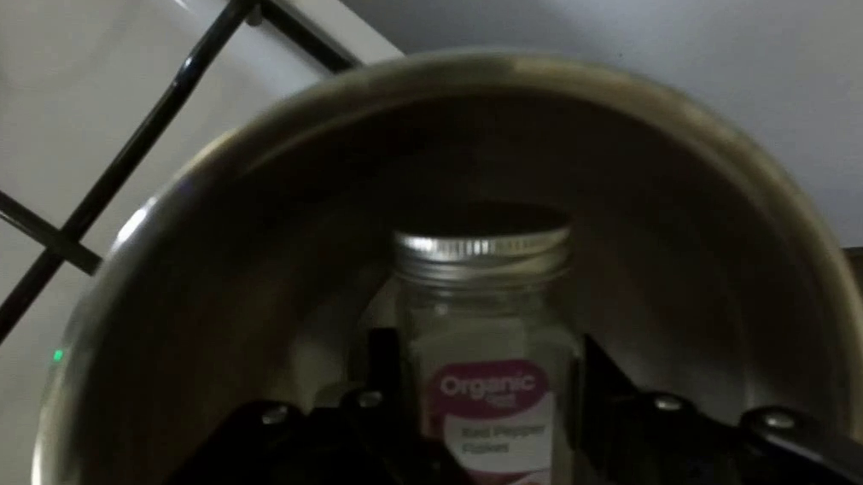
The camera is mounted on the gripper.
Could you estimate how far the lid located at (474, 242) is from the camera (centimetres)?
13.0 centimetres
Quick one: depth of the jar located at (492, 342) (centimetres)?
13.6 centimetres
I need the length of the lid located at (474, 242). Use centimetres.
3.7 centimetres
